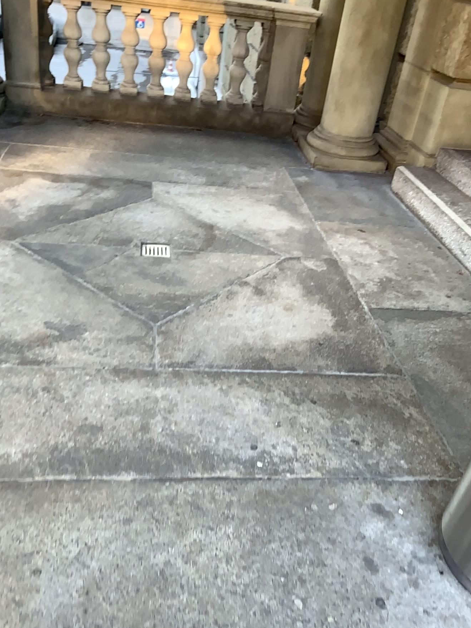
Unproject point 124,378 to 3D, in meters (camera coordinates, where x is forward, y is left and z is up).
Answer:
(2.05, 0.40, -0.23)

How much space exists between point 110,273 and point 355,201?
1979mm

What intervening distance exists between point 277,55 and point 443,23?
1361 millimetres

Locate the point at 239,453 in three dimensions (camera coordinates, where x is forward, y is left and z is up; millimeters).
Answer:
(1818, -13, -440)

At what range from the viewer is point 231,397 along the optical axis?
6.71 feet

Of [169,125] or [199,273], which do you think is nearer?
[199,273]

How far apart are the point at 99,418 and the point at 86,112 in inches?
141

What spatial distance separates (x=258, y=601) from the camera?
1.42 metres

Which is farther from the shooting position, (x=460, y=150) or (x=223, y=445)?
(x=460, y=150)

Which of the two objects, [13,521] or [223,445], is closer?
[13,521]

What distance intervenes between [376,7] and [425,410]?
3054 mm

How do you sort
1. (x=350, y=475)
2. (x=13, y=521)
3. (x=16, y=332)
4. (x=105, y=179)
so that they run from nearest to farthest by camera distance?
1. (x=13, y=521)
2. (x=350, y=475)
3. (x=16, y=332)
4. (x=105, y=179)

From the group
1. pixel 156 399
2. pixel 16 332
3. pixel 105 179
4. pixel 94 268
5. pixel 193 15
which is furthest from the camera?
pixel 193 15

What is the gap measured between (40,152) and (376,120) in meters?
2.60

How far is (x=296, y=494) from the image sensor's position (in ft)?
5.60

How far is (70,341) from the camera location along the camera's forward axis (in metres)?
2.18

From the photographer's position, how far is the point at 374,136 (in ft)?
14.9

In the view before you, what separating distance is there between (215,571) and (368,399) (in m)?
0.91

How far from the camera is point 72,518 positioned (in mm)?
1540

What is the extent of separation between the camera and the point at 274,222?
3.41 metres

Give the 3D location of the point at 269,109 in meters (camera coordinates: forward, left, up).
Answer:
(4.85, -0.29, 1.74)

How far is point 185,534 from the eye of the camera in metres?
1.55

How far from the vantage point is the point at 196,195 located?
3654 mm
